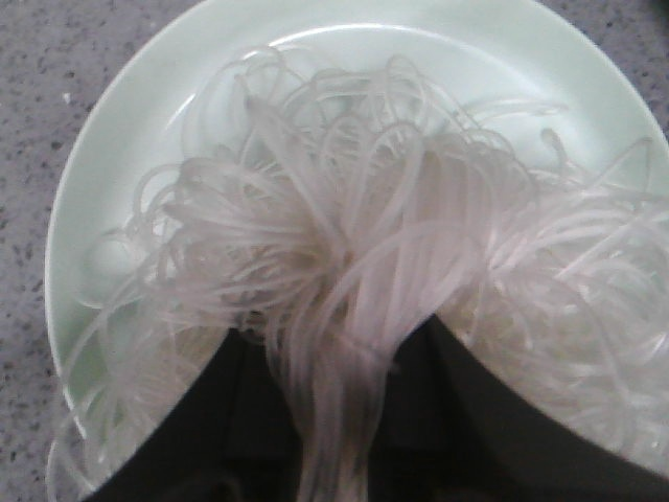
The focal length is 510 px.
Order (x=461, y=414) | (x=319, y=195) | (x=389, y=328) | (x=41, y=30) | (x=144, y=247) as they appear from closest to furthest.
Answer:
1. (x=461, y=414)
2. (x=389, y=328)
3. (x=319, y=195)
4. (x=144, y=247)
5. (x=41, y=30)

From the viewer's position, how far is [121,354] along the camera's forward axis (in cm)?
14.3

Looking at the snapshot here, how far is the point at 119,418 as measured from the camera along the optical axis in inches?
5.50

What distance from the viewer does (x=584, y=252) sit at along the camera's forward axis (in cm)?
14.6

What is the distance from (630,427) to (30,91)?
0.677 feet

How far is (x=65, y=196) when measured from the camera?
14.5cm

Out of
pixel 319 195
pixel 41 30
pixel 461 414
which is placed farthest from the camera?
pixel 41 30

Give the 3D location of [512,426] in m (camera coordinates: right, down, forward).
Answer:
(0.025, 0.028, 0.072)

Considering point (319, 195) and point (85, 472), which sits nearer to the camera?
point (319, 195)

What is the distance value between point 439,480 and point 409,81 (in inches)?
4.54

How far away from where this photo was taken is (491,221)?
0.129m

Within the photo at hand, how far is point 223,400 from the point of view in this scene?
0.267 feet

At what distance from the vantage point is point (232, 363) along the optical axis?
0.092 meters

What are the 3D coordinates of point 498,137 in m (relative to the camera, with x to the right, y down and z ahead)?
(0.049, -0.027, 0.156)

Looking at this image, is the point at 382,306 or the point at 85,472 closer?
the point at 382,306

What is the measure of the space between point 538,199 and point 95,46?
14.8cm

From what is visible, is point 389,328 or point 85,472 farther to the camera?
point 85,472

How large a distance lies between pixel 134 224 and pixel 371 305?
8.2 centimetres

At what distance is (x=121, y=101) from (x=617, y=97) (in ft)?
0.503

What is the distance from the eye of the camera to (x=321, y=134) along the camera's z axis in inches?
5.90

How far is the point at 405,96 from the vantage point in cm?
15.6

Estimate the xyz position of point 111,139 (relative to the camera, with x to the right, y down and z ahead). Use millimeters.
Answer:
(-66, -26, 153)

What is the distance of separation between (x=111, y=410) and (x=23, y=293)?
0.052 metres
